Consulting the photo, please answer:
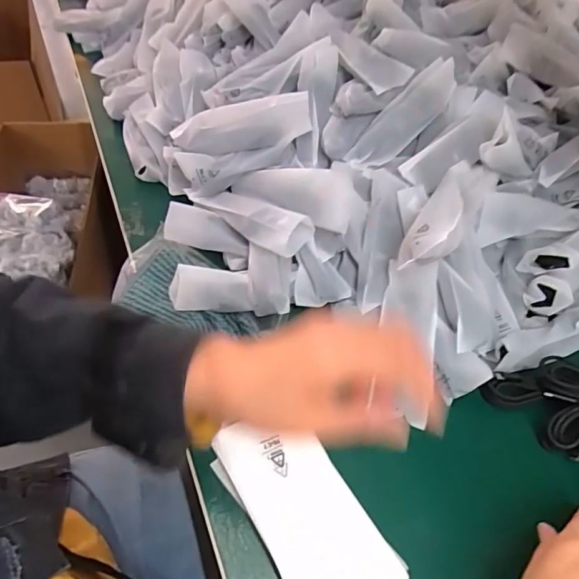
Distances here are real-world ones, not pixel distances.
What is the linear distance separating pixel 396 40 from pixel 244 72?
175 millimetres

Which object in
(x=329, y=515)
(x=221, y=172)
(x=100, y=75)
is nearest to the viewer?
(x=329, y=515)

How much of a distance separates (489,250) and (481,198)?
3.05 inches

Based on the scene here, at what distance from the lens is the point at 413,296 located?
447 mm

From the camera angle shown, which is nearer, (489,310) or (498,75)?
(489,310)

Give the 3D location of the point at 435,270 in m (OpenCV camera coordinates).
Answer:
(0.141, -0.018, 0.437)

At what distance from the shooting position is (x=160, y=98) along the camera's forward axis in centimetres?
58.4

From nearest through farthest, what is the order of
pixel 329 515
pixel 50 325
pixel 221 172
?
pixel 50 325
pixel 329 515
pixel 221 172

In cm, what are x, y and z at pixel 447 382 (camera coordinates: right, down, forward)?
(14.8, 8.7, 42.3)

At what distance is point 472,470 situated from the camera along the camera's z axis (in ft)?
1.512

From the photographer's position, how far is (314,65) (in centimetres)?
50.2

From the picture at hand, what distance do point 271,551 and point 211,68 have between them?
1.781ft

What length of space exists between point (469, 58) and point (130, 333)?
1.605 feet

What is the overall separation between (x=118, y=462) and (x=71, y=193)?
994 mm

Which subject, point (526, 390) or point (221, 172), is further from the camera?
point (221, 172)

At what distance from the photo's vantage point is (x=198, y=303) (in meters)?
0.444

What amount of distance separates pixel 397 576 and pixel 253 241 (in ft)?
1.020

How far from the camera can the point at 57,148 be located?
1.209 meters

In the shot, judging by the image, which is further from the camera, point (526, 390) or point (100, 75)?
point (100, 75)

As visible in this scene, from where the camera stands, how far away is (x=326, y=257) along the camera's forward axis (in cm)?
47.8

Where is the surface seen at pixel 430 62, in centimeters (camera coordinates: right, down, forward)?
(15.6, -25.2, 50.1)

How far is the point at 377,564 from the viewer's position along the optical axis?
13.30 inches

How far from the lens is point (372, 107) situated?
49.8cm
